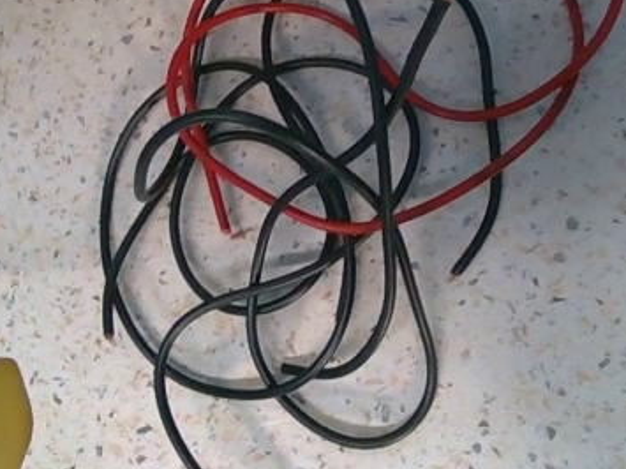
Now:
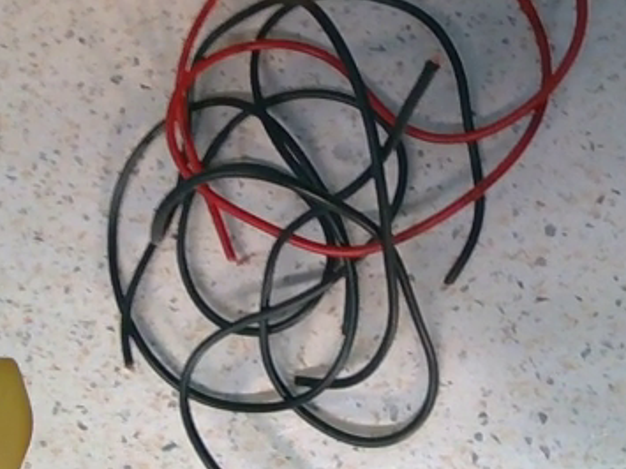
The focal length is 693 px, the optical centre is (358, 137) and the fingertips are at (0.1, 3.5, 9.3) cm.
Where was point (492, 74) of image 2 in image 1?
[519, 51]
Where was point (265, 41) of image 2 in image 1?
[280, 4]
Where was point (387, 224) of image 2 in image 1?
[387, 195]
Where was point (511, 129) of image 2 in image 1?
[534, 109]
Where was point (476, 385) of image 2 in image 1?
[479, 390]
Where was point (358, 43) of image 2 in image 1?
[378, 12]
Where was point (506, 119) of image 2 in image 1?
[530, 96]
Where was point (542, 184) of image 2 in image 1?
[566, 172]
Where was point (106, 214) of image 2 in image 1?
[103, 177]
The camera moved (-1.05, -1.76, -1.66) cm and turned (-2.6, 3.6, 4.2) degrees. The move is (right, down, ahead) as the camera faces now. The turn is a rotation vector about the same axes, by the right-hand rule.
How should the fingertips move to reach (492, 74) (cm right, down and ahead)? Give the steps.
Same point in image 1: (519, 51)
Lens distortion: small
Without the rotation = (519, 51) rotated by (2.6, -3.6, -4.2) degrees = (467, 10)
Shift in y = 10 - 74 = -64 px
Pixels from centre = 10 - 137 = -127 px
Depth = (focal length * move down - pixels from centre * move ahead) / shift = (693 * (-1.76) - (-127) * (-1.66)) / (-64) = (-1219.68 - 210.82) / (-64) = -1430.5 / (-64) = 22.4 cm
Right of the camera = (x - centre x) * depth / focal length = (492 - 358) * 22.4 / 693 = 4.3 cm
Down from the camera = (y - centre y) * depth / focal length = (74 - 137) * 22.4 / 693 = -2.0 cm
Offset = (right, down, depth) - fingertips = (4.3, -2.0, 22.4) - (0.1, 3.5, 9.3) = (4.2, -5.5, 13.1) cm
If I closed now, would that point be between the fingertips? no
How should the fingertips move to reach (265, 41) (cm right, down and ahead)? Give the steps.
Same point in image 1: (280, 4)
Lens distortion: small
Without the rotation = (280, 4) rotated by (2.6, -3.6, -4.2) degrees = (224, -23)
Shift in y = -23 - 41 = -64 px
Pixels from centre = -23 - 137 = -160 px
Depth = (focal length * move down - pixels from centre * move ahead) / shift = (693 * (-1.76) - (-160) * (-1.66)) / (-64) = (-1219.68 - 265.6) / (-64) = -1485.28 / (-64) = 23.2 cm
Right of the camera = (x - centre x) * depth / focal length = (265 - 358) * 23.2 / 693 = -3.1 cm
Down from the camera = (y - centre y) * depth / focal length = (41 - 137) * 23.2 / 693 = -3.2 cm
Offset = (right, down, depth) - fingertips = (-3.1, -3.2, 23.2) - (0.1, 3.5, 9.3) = (-3.2, -6.7, 13.9) cm
If I closed now, would that point be between the fingertips? no
